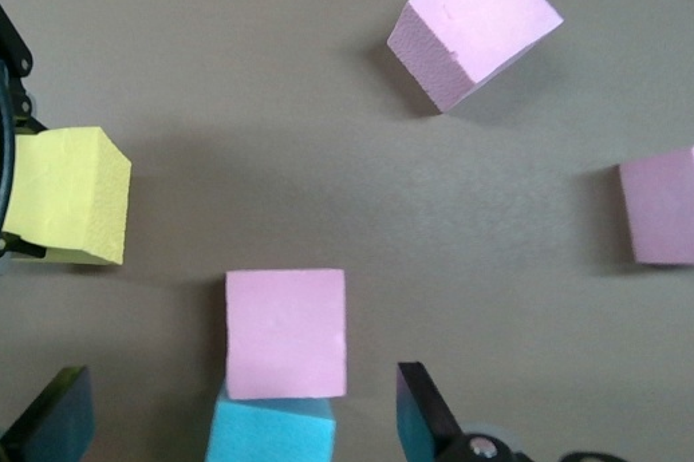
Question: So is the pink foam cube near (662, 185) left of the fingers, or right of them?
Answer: right

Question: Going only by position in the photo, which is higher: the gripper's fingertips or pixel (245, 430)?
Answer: The gripper's fingertips are higher in the photo.

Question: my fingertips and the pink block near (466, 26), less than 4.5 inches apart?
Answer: No.

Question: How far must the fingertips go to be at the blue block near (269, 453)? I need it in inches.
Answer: Distance is 4.2 inches.

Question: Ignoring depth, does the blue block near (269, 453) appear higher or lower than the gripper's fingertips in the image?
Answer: In the image, the blue block near (269, 453) appears lower than the gripper's fingertips.

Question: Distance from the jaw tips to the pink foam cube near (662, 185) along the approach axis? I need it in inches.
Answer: 5.3 inches along the approach axis.

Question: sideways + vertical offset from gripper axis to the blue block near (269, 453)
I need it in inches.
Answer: Go 0.3 inches right and 3.1 inches down.

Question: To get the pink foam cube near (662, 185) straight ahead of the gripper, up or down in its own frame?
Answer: The gripper should go up.

